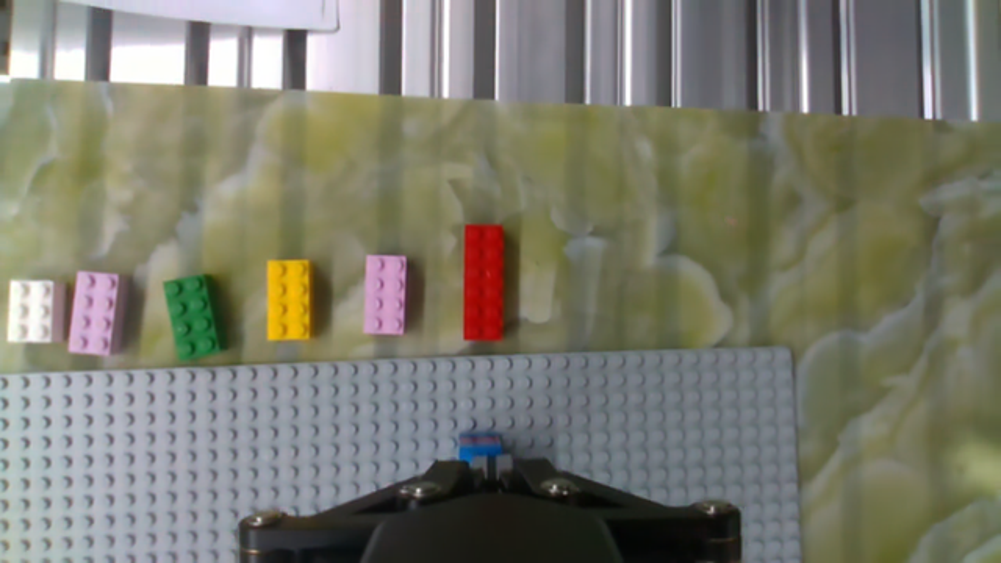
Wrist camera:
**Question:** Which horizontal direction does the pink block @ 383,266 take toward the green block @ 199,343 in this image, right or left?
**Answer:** Left.

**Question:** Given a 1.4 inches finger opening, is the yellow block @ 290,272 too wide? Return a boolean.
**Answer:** False

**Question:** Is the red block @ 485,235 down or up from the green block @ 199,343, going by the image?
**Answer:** Up.

